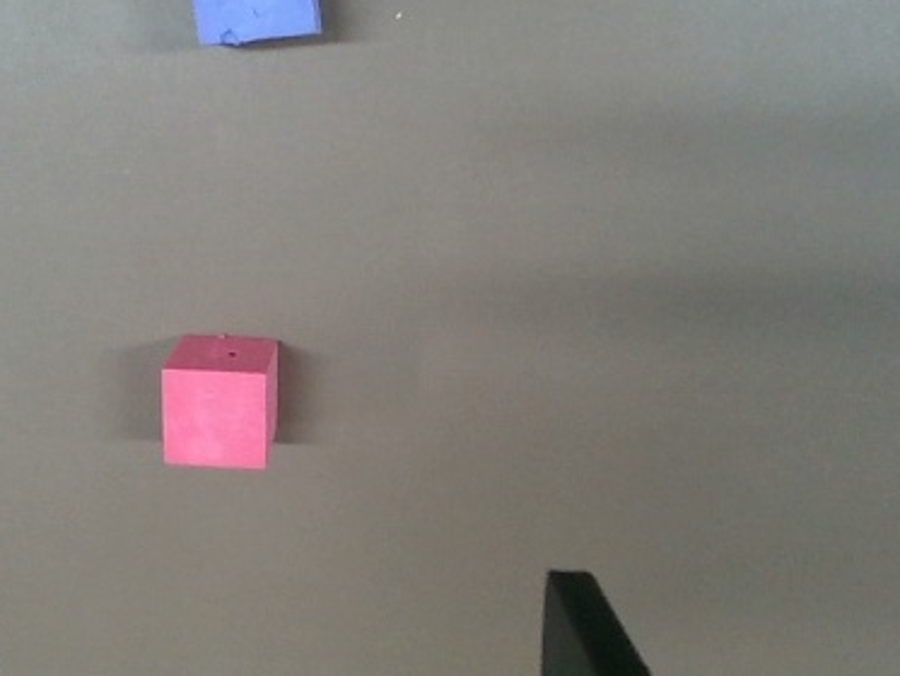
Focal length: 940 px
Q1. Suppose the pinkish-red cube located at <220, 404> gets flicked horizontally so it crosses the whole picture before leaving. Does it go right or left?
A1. right

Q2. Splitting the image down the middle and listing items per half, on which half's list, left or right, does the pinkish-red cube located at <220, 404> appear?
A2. left

